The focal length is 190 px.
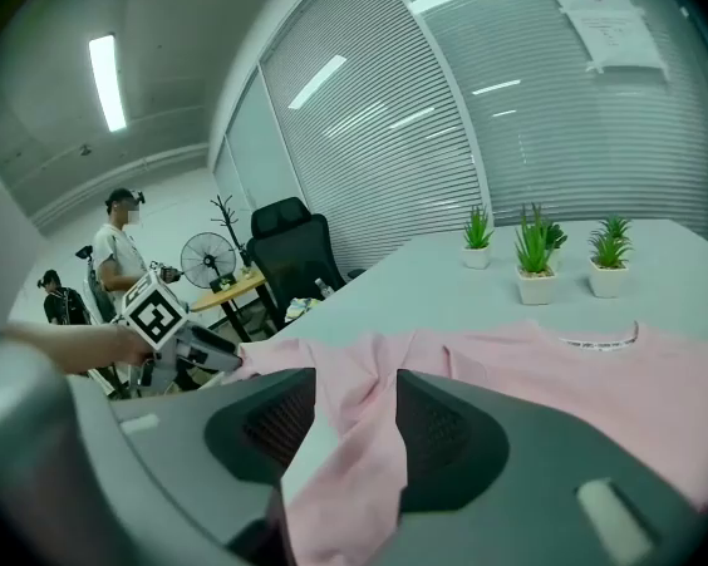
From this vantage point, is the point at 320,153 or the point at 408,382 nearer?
the point at 408,382

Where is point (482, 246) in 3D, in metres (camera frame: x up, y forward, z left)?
(0.074, 0.340, -0.263)

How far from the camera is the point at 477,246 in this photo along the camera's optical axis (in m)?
0.343

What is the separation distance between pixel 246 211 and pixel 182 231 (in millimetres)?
1343

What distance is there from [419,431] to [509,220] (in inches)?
31.94

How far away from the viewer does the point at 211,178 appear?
244.8 cm

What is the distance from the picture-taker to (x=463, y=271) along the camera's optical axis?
369 mm

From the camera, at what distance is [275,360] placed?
0.960ft

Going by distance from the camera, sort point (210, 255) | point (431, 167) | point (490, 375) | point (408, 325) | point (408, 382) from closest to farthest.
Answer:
point (408, 382) → point (490, 375) → point (408, 325) → point (431, 167) → point (210, 255)

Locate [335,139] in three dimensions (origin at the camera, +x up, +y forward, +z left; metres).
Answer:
(0.777, 0.882, 0.102)

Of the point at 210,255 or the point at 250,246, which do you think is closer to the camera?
the point at 250,246

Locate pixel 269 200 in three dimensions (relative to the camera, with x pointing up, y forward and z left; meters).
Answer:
(0.776, 1.617, 0.799)

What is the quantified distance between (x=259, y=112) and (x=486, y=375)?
2001 mm

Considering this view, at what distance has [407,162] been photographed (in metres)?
0.726

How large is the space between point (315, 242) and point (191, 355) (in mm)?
980

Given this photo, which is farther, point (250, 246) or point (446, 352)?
point (250, 246)

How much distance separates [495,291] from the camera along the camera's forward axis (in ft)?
0.887

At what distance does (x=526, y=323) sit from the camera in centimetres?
18.6

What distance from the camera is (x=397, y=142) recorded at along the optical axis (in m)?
0.704

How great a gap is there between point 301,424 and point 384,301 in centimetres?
30.6

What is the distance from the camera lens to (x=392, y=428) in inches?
5.67

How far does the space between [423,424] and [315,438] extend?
144 millimetres

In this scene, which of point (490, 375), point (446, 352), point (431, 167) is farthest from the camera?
point (431, 167)
